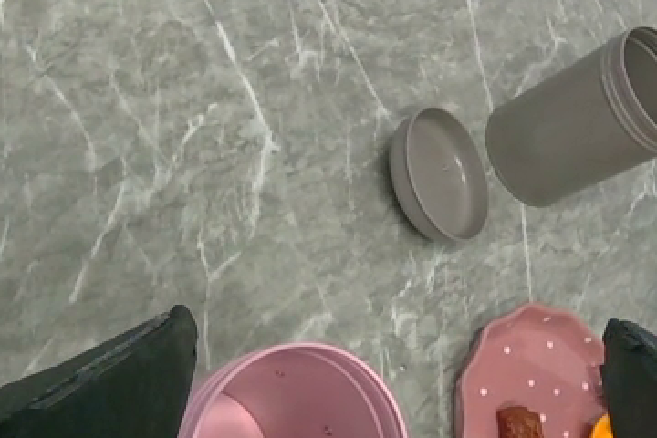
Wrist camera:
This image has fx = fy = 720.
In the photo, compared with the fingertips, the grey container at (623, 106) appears higher.
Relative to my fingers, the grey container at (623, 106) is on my right.
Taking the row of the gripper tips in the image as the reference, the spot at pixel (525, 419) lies below it.
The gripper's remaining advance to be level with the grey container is 347 millimetres.
